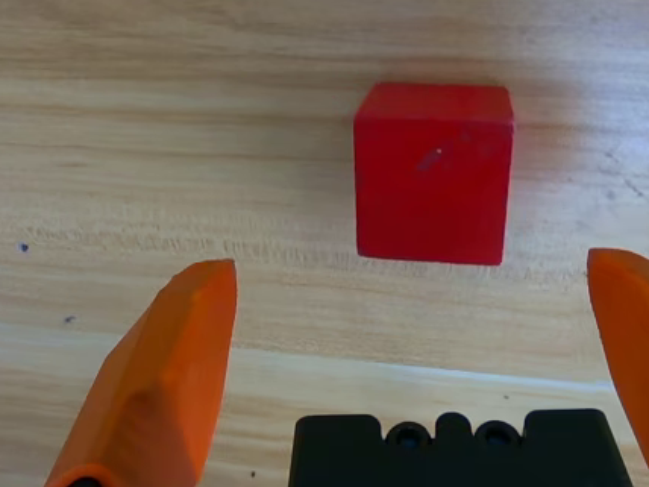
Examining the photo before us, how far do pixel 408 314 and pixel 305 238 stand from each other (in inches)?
1.85

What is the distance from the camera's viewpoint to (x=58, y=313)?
25.5 cm

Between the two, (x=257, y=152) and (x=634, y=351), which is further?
(x=257, y=152)

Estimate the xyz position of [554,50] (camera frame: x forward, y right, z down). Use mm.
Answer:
(167, 67, -56)

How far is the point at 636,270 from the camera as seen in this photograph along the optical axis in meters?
0.117

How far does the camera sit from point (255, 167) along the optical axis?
20.6 cm

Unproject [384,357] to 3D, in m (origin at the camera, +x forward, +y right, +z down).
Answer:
(0.229, 0.023, 0.044)

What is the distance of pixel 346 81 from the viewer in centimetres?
18.5

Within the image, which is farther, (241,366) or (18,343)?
(18,343)

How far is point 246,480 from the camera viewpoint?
277 mm

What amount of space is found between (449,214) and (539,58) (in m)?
0.058

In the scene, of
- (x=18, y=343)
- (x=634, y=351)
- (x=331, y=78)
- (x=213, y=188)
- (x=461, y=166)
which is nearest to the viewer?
(x=634, y=351)

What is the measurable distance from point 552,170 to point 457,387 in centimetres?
9.3

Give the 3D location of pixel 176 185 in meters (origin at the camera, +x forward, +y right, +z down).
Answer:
(0.216, -0.052, -0.020)

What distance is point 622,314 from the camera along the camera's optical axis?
4.64 inches

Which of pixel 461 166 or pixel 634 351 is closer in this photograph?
pixel 634 351

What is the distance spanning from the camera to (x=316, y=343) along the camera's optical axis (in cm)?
23.3

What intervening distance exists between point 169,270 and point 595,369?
163 mm

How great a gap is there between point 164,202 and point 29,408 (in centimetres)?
13.8

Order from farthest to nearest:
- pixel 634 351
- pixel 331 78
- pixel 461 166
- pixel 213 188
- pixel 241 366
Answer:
pixel 241 366 → pixel 213 188 → pixel 331 78 → pixel 461 166 → pixel 634 351

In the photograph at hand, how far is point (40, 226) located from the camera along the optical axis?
23.7 cm

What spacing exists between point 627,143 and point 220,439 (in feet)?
0.669

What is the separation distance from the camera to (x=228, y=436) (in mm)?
267
